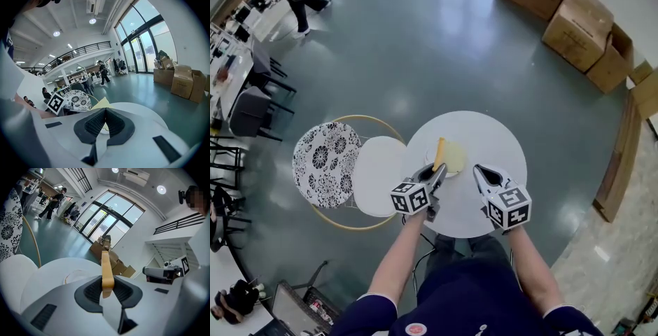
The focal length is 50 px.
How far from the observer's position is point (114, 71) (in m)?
5.054

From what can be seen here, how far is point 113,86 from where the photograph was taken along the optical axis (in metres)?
2.591

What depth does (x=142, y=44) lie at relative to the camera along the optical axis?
6.404 ft

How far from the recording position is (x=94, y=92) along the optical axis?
9.085 feet

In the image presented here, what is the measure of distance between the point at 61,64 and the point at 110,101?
4.880m

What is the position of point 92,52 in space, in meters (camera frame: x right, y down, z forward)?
(-1.135, -2.694, 3.824)

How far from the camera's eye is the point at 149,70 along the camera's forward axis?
2.262m

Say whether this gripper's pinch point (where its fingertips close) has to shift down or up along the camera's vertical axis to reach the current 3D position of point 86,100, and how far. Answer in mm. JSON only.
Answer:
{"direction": "down", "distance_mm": 180}

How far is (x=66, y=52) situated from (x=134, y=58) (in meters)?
7.611

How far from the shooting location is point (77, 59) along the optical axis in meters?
3.674

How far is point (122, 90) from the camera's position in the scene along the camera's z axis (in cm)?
192.7

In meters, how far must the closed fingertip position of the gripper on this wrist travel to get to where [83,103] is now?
0.639

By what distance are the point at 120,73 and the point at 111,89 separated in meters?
2.188

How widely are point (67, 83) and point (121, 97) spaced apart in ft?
15.149

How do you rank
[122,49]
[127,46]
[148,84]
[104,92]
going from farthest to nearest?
[122,49] > [127,46] > [104,92] > [148,84]

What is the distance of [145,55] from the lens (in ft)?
7.052

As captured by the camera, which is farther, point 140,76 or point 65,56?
point 65,56

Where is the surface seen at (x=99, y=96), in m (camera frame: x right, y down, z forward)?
(-0.236, 0.564, 2.065)

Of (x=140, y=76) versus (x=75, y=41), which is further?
(x=75, y=41)

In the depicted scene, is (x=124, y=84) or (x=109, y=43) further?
(x=109, y=43)

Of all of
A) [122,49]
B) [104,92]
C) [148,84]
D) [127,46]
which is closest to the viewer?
[148,84]

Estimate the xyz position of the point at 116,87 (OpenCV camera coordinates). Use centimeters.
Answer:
(56.8, 16.8, 241.3)

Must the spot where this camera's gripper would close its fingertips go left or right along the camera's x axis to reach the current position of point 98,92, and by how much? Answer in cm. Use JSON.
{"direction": "left", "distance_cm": 33.4}

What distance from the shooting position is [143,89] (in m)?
1.472

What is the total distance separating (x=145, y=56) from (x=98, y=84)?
12.031ft

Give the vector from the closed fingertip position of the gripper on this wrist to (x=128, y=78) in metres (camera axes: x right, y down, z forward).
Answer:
(1.435, -0.373, 2.812)

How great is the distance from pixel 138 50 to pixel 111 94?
10.107ft
